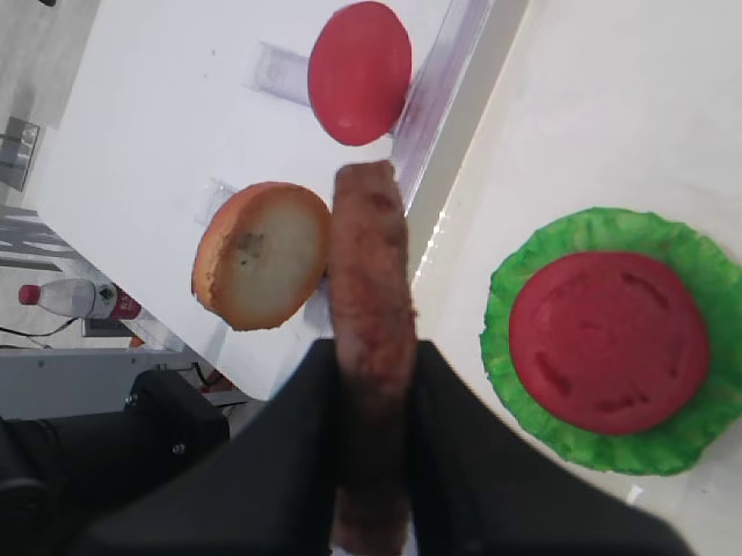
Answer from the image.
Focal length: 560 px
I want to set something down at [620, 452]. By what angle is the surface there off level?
4 deg.
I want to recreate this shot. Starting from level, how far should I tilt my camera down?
55 deg.
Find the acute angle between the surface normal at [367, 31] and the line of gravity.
69 deg.
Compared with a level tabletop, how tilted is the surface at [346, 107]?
76 deg.
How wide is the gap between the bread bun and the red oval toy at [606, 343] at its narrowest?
5 inches.
